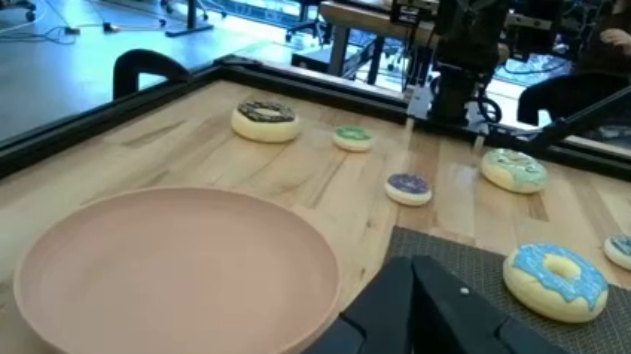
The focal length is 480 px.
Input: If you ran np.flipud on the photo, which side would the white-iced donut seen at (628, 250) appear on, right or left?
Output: right
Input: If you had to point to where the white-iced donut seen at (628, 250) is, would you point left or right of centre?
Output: right
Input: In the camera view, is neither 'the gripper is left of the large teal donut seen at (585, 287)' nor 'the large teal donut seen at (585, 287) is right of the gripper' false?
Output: yes
